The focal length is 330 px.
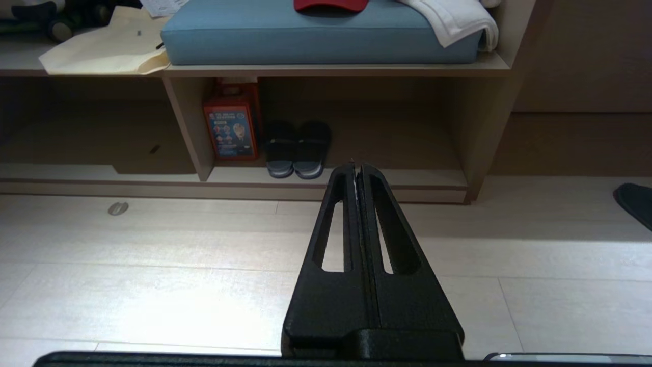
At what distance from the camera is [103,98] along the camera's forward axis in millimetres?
1387

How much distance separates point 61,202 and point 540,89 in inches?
69.63

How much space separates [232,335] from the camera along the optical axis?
0.742 meters

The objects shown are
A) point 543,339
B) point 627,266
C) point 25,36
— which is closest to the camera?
point 543,339

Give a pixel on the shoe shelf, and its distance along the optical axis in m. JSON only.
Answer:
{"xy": [417, 178], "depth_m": 0.999}

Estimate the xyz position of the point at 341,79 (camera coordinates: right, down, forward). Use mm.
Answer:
(53, -413, 1283)

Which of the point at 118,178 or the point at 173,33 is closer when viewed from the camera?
the point at 173,33

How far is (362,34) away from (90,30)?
826 mm

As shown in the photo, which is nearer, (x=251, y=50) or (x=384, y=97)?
(x=251, y=50)

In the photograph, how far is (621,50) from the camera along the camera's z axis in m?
1.180

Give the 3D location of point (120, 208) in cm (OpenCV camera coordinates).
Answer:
(-65.0, 7.2, 103.4)

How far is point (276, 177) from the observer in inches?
39.70

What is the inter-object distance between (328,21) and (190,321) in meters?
0.748

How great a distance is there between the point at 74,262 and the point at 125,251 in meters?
0.131

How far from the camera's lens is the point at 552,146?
1205 millimetres

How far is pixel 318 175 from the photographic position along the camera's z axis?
1.008 meters

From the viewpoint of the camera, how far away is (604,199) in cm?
101.3

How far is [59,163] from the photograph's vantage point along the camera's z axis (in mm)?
1094
